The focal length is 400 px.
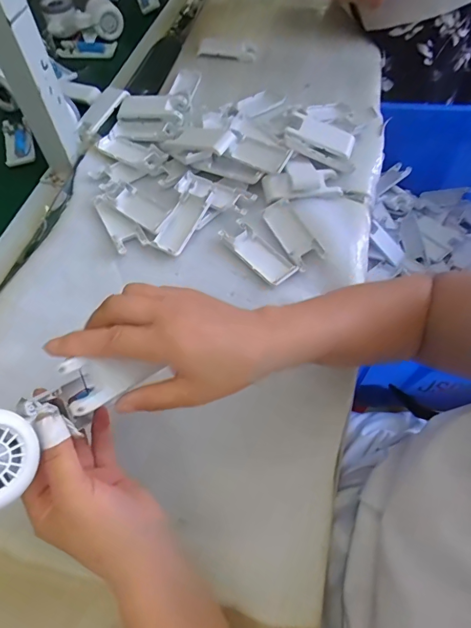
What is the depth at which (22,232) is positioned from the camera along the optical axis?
0.500 m

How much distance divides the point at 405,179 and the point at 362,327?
23.93 inches

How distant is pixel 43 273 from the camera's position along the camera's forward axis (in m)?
0.472

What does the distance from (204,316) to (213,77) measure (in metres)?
0.666

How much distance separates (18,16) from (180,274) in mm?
313

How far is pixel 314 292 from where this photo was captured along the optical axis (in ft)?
1.519

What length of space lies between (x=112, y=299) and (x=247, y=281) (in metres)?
0.219

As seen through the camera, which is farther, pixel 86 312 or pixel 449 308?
pixel 86 312

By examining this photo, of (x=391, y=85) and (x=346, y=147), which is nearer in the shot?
(x=346, y=147)

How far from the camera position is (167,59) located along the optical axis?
777 millimetres

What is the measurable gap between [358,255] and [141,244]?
262 millimetres

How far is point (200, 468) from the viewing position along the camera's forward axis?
359mm

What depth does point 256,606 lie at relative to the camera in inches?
12.34

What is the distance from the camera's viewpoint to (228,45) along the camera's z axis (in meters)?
0.714

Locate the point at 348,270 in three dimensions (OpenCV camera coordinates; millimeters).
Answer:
(132, -50, 464)

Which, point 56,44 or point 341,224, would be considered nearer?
point 341,224

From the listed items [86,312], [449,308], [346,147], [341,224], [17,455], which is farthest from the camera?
[346,147]

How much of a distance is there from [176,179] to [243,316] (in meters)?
0.324

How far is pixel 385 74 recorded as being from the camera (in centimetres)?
72.8

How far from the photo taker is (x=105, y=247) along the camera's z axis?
48.6 cm

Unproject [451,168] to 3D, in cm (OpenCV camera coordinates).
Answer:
(43.6, -29.4, 80.4)

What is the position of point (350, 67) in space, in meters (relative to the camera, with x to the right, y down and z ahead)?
(0.202, -0.433, 0.699)

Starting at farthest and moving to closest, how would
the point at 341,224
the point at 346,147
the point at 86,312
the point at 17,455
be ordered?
the point at 346,147 → the point at 341,224 → the point at 86,312 → the point at 17,455
